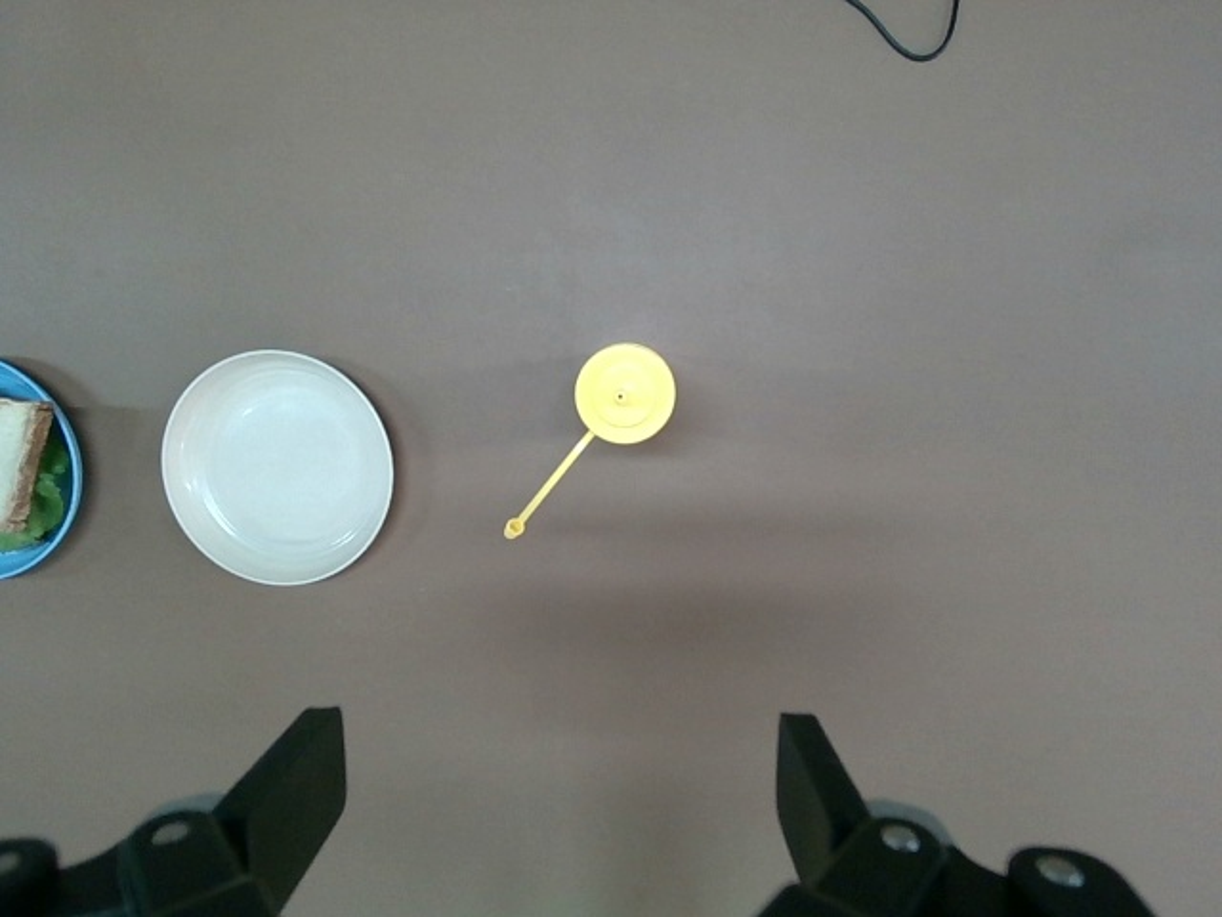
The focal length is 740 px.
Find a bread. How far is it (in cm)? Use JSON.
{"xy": [23, 419], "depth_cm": 58.6}
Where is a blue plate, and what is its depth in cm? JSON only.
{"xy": [14, 383], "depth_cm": 62.0}
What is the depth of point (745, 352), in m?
0.609
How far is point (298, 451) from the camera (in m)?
0.629
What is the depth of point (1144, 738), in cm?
63.4
